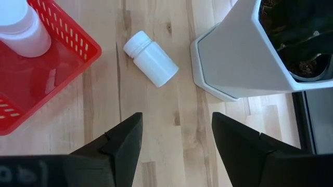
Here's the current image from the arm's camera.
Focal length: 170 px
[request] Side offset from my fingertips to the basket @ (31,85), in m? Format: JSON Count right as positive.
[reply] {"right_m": -0.163}
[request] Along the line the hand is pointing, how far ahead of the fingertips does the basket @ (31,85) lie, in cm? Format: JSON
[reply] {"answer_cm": 8.6}
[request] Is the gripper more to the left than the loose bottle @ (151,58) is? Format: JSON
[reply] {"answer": false}
